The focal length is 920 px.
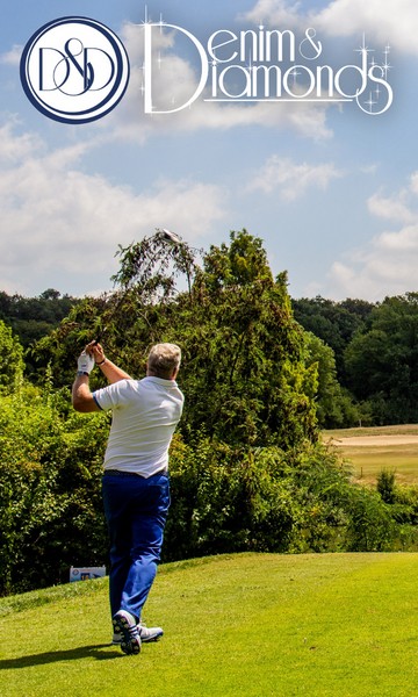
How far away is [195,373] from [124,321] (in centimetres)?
188

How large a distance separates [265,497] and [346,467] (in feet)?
23.5

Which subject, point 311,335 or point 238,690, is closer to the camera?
point 238,690

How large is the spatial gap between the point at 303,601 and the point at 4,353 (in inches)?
1772

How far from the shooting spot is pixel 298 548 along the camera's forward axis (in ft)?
54.1

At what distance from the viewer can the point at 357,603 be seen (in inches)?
280

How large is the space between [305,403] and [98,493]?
26.6 feet

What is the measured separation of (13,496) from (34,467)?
1.73ft

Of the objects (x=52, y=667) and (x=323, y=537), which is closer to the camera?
(x=52, y=667)

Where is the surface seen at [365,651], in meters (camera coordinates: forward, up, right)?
(5.47, -1.80, 0.93)

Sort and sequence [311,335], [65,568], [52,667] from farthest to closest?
1. [311,335]
2. [65,568]
3. [52,667]

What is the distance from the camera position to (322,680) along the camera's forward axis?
4887 mm

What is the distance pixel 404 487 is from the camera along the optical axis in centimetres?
3241

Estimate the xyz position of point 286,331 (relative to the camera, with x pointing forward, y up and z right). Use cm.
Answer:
(2017, 37, 170)

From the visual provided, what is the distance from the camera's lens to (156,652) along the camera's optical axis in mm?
5914

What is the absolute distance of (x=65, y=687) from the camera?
5160mm

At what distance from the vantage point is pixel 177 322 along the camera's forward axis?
19.4 metres

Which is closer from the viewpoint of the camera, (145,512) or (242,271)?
(145,512)

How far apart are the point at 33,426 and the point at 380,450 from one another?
153 ft

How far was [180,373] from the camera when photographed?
742 inches

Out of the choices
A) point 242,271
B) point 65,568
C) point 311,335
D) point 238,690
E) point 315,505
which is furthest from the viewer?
point 311,335

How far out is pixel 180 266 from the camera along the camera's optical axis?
763 inches

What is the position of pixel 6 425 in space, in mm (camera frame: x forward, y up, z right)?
(14484, -1219, -3199)
